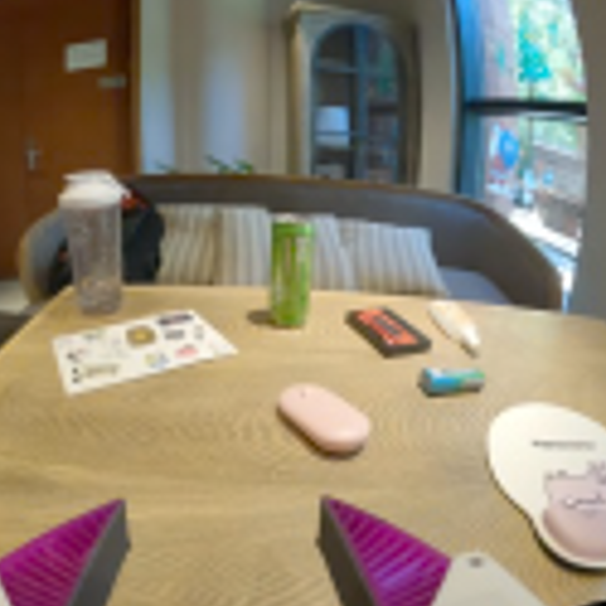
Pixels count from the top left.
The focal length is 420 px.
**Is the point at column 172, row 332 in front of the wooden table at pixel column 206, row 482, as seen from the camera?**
No.

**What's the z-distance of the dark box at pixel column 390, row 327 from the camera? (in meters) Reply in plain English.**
The z-distance from the camera to the dark box at pixel column 390, row 327 is 0.591 meters.

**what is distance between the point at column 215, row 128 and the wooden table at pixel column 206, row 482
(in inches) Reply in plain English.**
Between the point at column 215, row 128 and the wooden table at pixel column 206, row 482, the distance is 113.9 inches.

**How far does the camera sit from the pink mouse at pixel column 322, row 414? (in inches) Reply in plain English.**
In this image, the depth of the pink mouse at pixel column 322, row 414 is roughly 15.1 inches.

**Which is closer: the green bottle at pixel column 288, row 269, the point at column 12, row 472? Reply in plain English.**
Comparing the green bottle at pixel column 288, row 269 and the point at column 12, row 472, the smaller distance from the camera belongs to the point at column 12, row 472.

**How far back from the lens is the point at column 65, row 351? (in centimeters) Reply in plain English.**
Seen from the camera, the point at column 65, row 351 lies at a depth of 48.1 centimeters.

